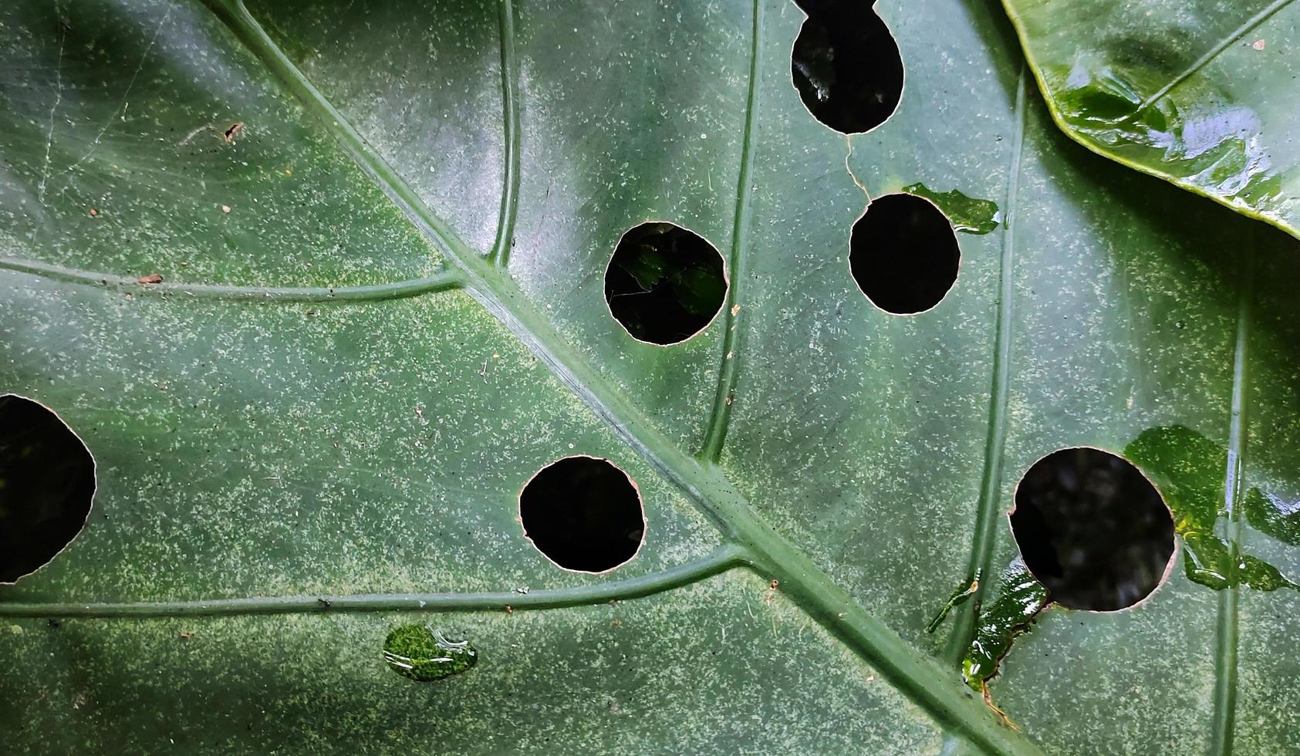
approx. length of the shiny water drop located at 427,653 = 0.014 meters
